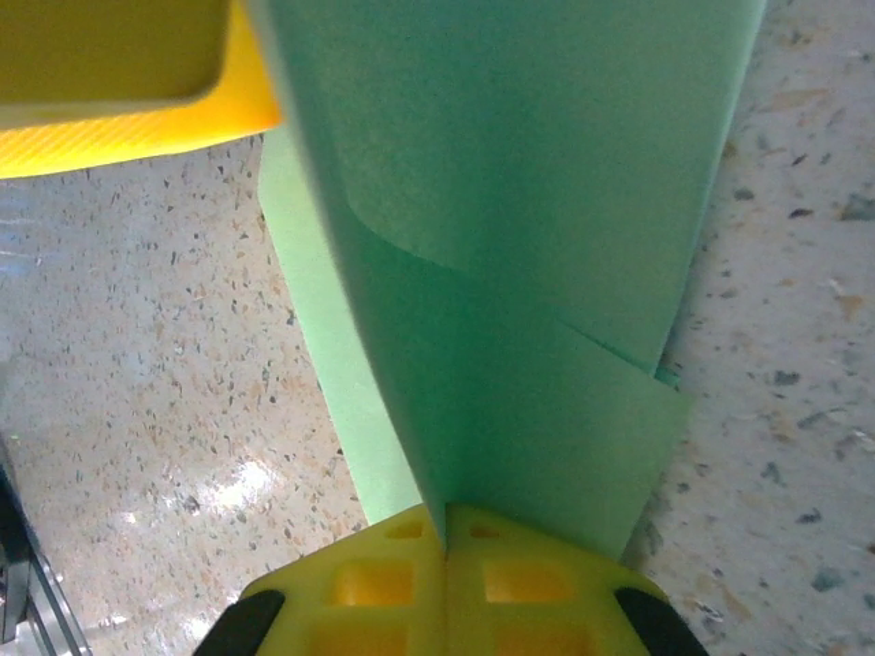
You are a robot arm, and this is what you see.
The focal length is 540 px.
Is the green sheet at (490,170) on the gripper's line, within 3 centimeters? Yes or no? no
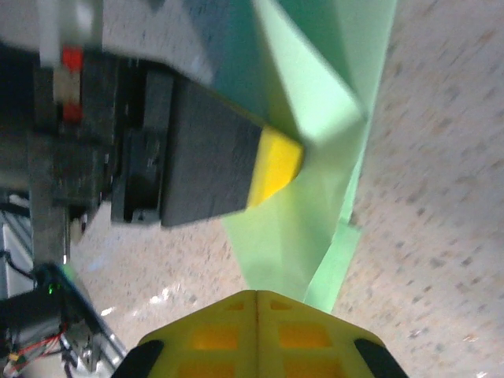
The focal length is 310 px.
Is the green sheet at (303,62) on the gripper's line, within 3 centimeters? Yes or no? no
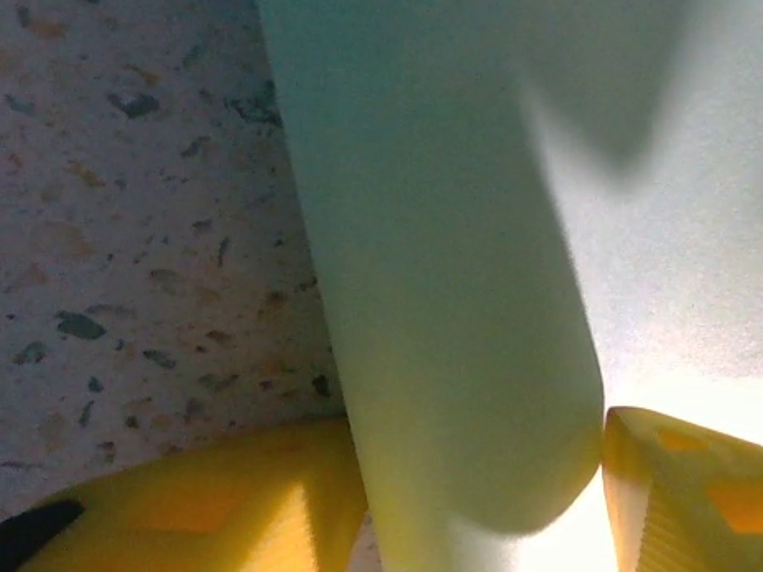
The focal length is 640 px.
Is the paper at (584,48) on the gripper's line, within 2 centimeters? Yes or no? no
